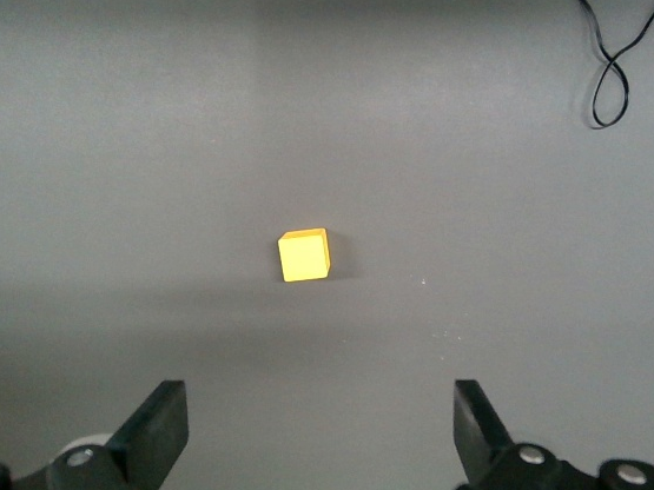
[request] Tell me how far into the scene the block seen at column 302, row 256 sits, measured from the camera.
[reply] About 51.8 cm.
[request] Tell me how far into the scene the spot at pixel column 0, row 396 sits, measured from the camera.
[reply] About 64.2 cm.
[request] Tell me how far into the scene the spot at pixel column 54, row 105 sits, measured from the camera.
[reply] About 55.7 cm.
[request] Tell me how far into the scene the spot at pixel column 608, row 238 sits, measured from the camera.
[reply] About 54.0 cm.
